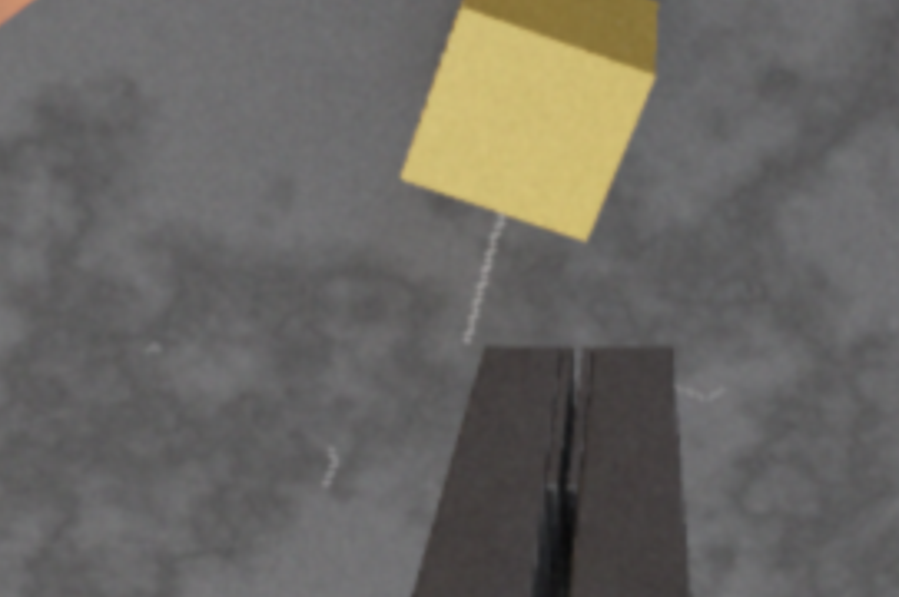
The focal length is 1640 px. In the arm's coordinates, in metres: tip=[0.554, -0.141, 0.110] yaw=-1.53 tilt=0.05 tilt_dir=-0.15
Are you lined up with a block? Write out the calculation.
Block: pixel (535, 91)
Spot straight below the gripper: (609, 123)
Offset right in the picture ≈ -0.009 m
Offset up in the picture ≈ 0.003 m
Picture right, in the arm's axes = (cos(yaw), sin(yaw)) = (cos(-1.53), sin(-1.53)) = (0.041, -0.999)
Picture up, in the arm's axes = (-sin(yaw), cos(yaw)) = (0.999, 0.041)
Move = offset right × picture right + offset up × picture up = -0.009 × (0.041, -0.999) + 0.003 × (0.999, 0.041) = (0.003, 0.009) m
Goal = tip + move = (0.554, -0.141) + (0.003, 0.009) = (0.557, -0.132) m
Length of the move = √(0.003² + 0.009²) = 0.009 m
Lined up (within 0.02 m)? 0.009 < 0.02, so yes
